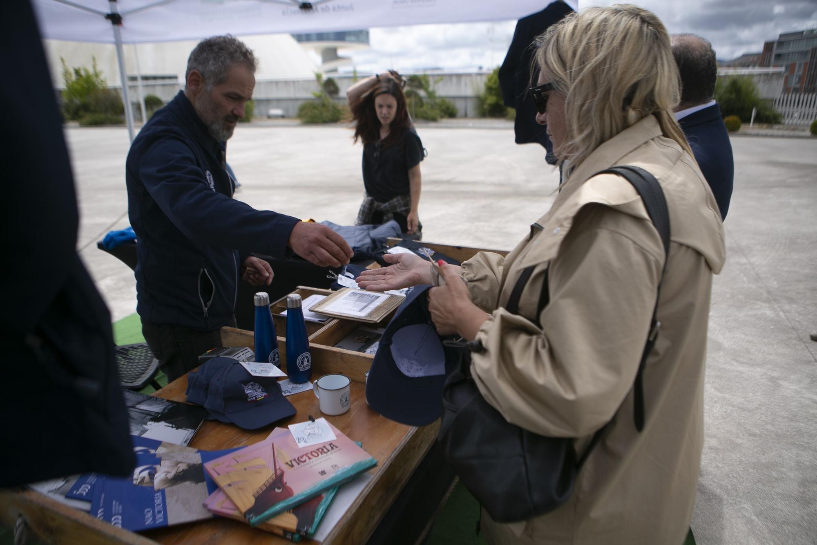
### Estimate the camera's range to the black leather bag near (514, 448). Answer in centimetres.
91 centimetres

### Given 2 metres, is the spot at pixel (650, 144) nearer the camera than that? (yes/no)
Yes

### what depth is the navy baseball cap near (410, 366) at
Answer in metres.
1.15 metres

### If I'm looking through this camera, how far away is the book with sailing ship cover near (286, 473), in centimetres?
114 centimetres

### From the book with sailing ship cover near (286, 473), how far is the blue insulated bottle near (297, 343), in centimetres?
41 centimetres

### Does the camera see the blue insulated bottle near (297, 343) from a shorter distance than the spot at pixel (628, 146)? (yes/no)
No

